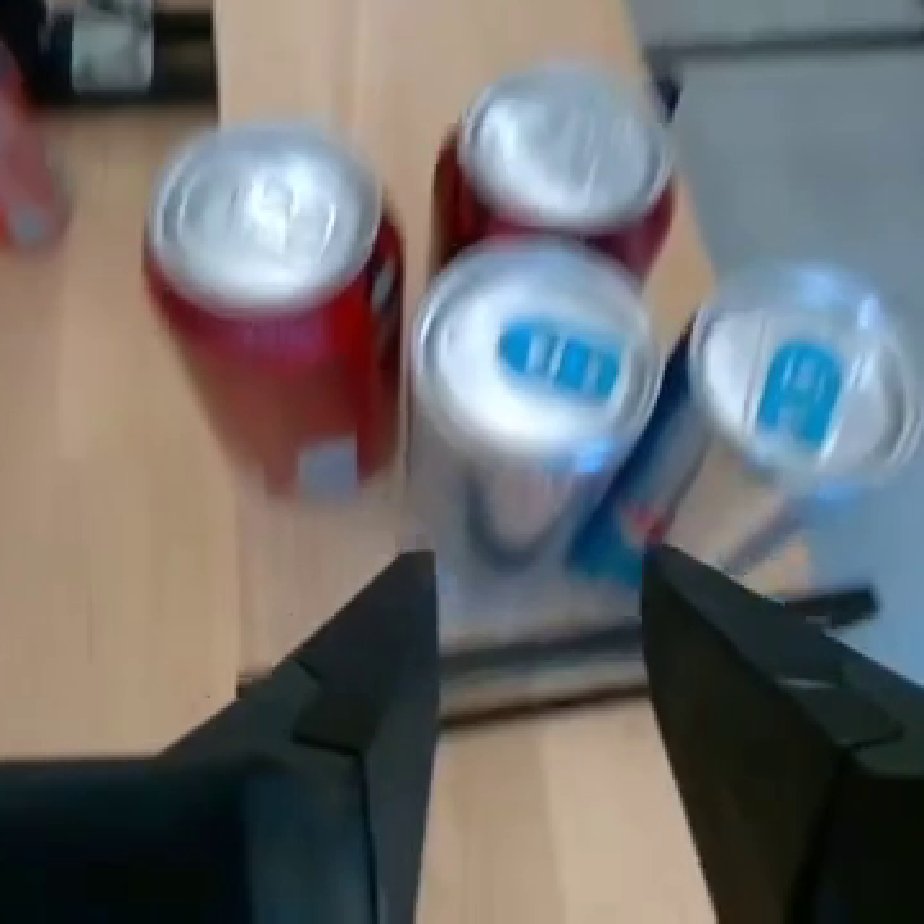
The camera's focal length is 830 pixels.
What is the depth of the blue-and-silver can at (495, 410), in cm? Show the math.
Physical size ≈ 4.7 cm
Endpoints: (413, 408), (649, 416)
Apparent size = √((649 - 413)² + (416 - 408)²) = 236 px
Distance = focal length · physical size / apparent size = 830 · 4.7 / 236 = 16.5 cm
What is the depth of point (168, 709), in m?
0.404
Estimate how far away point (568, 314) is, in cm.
17.2
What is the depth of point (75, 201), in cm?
51.7
